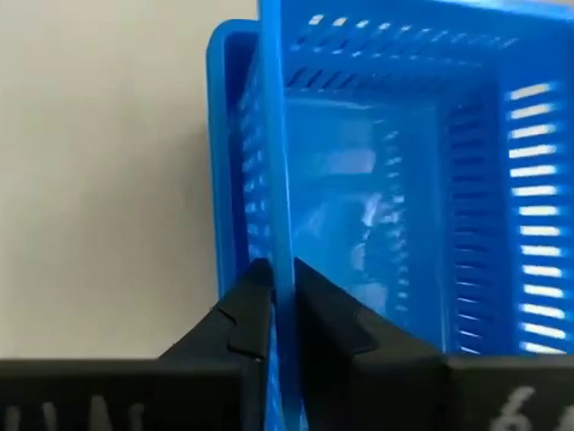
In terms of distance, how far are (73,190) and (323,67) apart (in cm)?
11.6

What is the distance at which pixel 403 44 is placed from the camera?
0.479 ft

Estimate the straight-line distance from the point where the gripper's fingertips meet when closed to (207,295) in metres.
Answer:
0.075

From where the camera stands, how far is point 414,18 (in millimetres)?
132

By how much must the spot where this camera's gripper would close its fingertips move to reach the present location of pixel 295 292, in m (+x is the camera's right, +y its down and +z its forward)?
(0.002, -0.001, -0.022)

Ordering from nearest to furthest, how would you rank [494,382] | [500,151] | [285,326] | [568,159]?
[494,382], [285,326], [568,159], [500,151]

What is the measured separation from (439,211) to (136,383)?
0.181 meters

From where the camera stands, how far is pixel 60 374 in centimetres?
3.2

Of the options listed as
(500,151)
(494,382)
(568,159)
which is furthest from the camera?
(500,151)

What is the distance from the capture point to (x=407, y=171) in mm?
188

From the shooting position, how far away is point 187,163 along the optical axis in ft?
0.567

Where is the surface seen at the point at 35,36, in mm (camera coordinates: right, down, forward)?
(-107, -76, 155)

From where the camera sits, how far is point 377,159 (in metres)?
0.184

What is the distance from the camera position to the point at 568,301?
0.505 feet

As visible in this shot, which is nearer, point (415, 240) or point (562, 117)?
point (562, 117)

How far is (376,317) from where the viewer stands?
0.074 m

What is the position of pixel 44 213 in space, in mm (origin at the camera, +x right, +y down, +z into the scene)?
(-102, -1, 155)

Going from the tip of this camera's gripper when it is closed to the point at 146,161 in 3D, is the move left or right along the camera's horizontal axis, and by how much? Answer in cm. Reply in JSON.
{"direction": "left", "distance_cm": 6.2}

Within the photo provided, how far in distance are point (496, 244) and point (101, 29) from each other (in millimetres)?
196

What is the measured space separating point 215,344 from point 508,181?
153mm

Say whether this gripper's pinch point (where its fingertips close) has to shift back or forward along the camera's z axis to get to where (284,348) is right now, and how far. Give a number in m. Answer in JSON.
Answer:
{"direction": "back", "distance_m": 0.023}

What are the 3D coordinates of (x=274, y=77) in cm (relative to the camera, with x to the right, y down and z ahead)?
(-0.3, -3.2, 9.1)

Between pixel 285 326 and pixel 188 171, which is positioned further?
pixel 188 171

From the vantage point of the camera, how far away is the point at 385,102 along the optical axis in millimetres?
185

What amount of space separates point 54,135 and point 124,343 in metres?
0.094

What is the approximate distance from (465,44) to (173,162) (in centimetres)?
12.5

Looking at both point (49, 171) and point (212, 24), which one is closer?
point (49, 171)
